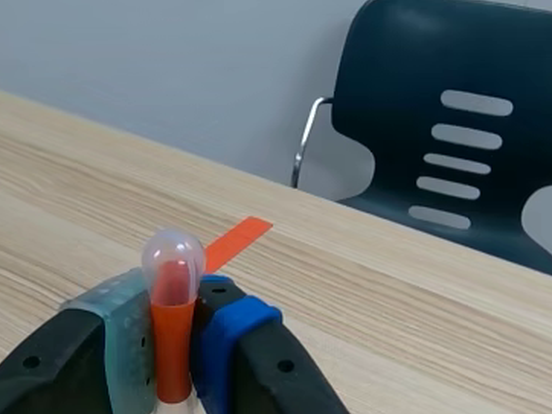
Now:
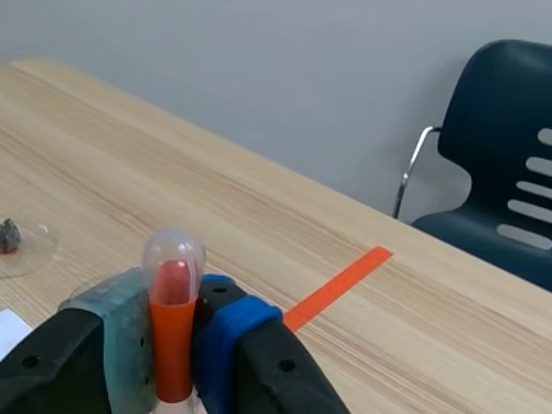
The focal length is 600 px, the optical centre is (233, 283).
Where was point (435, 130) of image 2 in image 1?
[326, 101]
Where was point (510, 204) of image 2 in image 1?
[419, 182]
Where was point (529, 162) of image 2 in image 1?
[435, 130]
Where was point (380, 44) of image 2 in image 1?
[253, 8]
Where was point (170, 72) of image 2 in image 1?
[6, 56]
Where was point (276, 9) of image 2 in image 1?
out of view
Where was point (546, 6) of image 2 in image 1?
out of view
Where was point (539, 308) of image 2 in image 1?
[485, 280]
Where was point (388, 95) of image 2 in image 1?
[269, 68]
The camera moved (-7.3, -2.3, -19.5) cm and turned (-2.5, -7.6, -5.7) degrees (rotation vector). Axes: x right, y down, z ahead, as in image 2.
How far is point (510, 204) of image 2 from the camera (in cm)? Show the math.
Match in image 1: (419, 182)
Lens distortion: small
Corrected for the turn = (419, 182) rotated by (2.5, 7.6, 5.7) degrees = (524, 173)
Disparity in y = 173 - 204 = -31 px
Pixels from centre = 173 - 283 = -110 px
Depth = (focal length × move down - pixels from centre × move ahead) / disparity = (600 × (-2.3) - (-110) × (-19.5)) / (-31) = (-1380 - 2145) / (-31) = -3525 / (-31) = 113.7 cm
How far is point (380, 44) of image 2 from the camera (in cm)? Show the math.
Match in image 1: (253, 8)
Lens distortion: small
Corrected for the turn = (253, 8) rotated by (2.5, 7.6, 5.7) degrees = (365, -22)
Disparity in y = -22 - 44 = -66 px
Pixels from centre = -22 - 283 = -305 px
Depth = (focal length × move down - pixels from centre × move ahead) / disparity = (600 × (-2.3) - (-305) × (-19.5)) / (-66) = (-1380 - 5947.5) / (-66) = -7327.5 / (-66) = 111.0 cm
